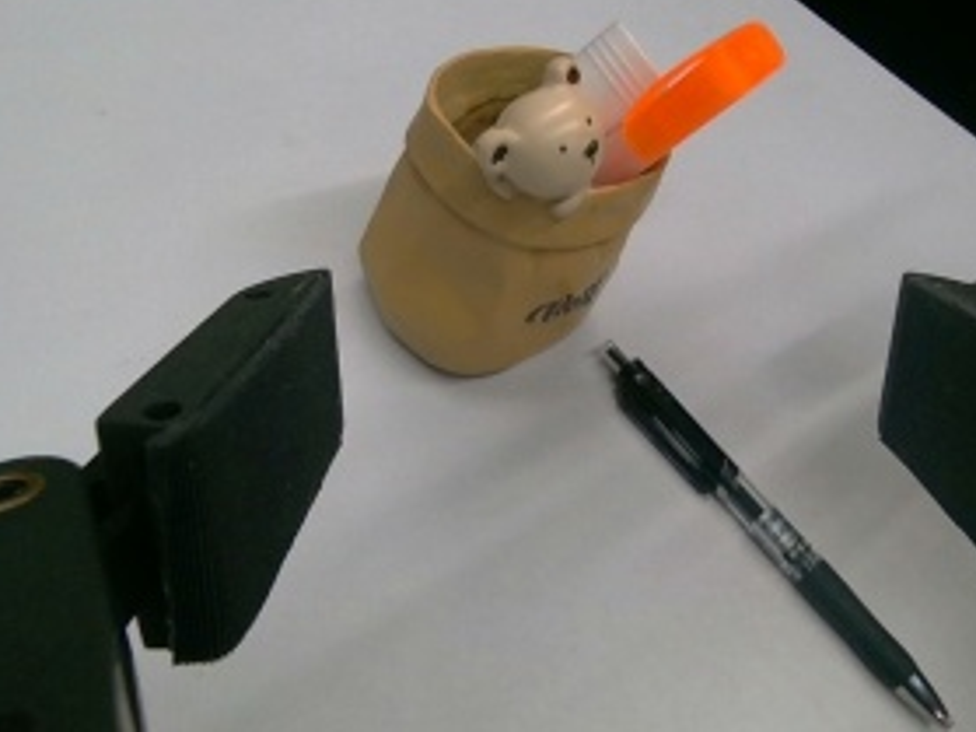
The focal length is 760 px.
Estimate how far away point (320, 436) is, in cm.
9.8
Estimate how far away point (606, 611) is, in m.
0.209
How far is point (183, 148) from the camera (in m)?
0.270
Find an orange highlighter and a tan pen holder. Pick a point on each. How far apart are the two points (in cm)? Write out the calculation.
Orange highlighter: at (739, 57), depth ≈ 18.2 cm
Tan pen holder: at (488, 267), depth ≈ 21.1 cm
Gap in the image plane ≈ 8.0 cm
Depth gap = 21.1 − 18.2 = 2.9 cm
Straight-line distance = √(gap in the image plane² + depth gap²) = √(8.0² + 2.9²) = 8.5 cm
